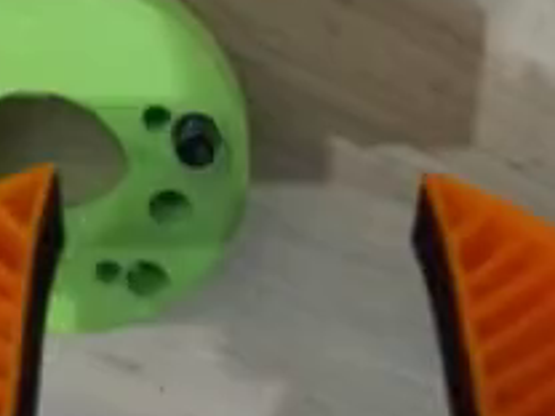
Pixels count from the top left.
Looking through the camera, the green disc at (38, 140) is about 21.9 centimeters away.
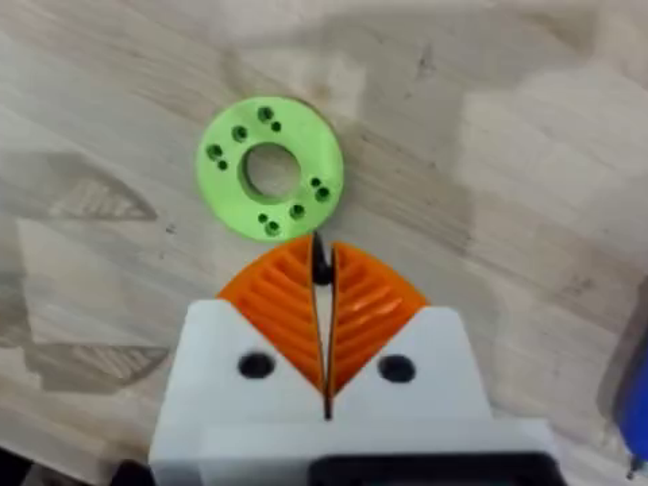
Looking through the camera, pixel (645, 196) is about 31.0 centimeters away.
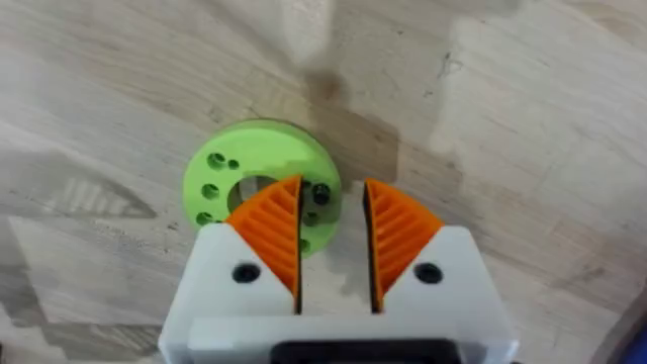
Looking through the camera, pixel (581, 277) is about 24.6 centimeters away.
